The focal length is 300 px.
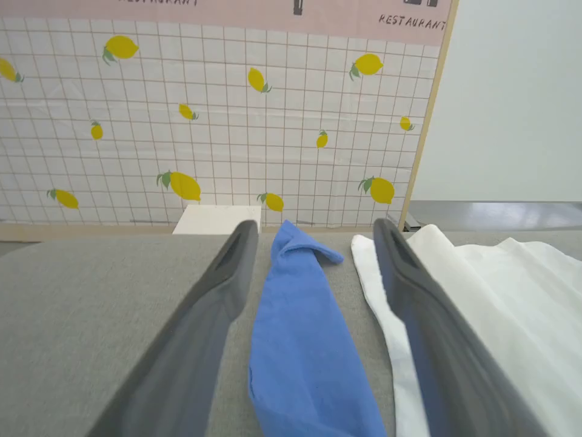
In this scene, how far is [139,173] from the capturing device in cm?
84.5

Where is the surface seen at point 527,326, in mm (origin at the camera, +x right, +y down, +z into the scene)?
(221, 101, 264)

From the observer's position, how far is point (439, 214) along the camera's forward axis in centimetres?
117.8

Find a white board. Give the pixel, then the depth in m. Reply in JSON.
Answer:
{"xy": [552, 98], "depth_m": 0.951}

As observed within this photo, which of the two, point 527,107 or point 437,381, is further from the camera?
point 527,107

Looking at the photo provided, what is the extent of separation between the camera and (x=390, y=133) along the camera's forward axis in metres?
0.818

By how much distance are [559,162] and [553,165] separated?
2.6cm

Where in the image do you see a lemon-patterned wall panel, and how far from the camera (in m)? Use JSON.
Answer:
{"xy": [189, 121], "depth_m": 0.776}

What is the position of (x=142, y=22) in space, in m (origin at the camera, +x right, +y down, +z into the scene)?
(-0.337, -0.445, 0.655)

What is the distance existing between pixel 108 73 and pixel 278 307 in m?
0.750

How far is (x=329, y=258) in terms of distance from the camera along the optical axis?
1.115 feet

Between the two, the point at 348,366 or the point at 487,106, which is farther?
the point at 487,106

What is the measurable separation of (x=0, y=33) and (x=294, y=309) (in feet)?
3.008

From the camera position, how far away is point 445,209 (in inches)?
45.97

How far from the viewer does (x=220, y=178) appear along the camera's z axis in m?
0.865

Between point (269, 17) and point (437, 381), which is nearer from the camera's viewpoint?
point (437, 381)

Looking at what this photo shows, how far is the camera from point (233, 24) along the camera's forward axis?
666mm

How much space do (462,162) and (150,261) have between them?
1106 mm

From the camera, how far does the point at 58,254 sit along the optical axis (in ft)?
1.187
